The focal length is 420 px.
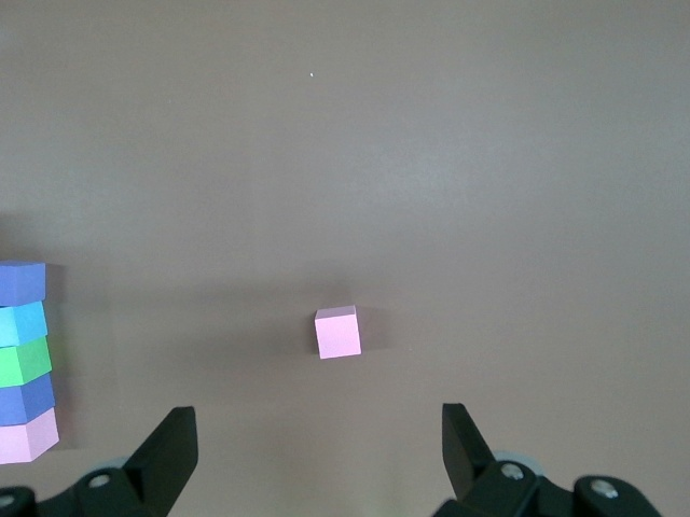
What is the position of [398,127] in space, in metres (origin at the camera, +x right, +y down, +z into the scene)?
(0.076, -0.200, 0.628)

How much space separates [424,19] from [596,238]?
42.2cm

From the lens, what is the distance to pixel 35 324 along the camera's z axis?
0.649 m

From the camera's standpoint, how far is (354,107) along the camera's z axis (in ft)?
2.055

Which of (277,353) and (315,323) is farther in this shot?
(277,353)

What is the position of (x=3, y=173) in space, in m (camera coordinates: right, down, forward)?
(-0.539, -0.135, 0.648)

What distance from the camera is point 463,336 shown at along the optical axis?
66.0cm

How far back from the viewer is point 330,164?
2.087 ft

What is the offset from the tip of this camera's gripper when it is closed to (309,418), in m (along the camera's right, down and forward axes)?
(-0.051, 0.199, 0.516)

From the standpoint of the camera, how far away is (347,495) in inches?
27.24

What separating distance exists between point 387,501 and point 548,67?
2.402 feet

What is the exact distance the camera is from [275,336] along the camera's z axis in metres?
0.666

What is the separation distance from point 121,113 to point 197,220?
19.9 centimetres

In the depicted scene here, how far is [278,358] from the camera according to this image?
2.197ft

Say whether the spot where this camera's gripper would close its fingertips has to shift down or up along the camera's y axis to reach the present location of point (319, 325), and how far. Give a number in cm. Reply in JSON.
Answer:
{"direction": "down", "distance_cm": 3.6}

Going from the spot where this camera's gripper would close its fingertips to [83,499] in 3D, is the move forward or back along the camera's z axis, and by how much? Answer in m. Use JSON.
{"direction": "back", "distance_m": 0.067}

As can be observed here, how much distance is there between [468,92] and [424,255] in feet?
0.833

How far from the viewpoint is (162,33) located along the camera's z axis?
62.0 centimetres

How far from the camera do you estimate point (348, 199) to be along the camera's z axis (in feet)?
2.104

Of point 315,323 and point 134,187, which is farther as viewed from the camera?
point 134,187

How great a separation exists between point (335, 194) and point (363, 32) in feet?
0.793

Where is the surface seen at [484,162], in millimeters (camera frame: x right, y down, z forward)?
(208, -149, 631)

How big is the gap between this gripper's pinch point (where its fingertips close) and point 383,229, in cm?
49.7

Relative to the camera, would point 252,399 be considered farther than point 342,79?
Yes

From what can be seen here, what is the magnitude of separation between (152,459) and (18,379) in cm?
68.0
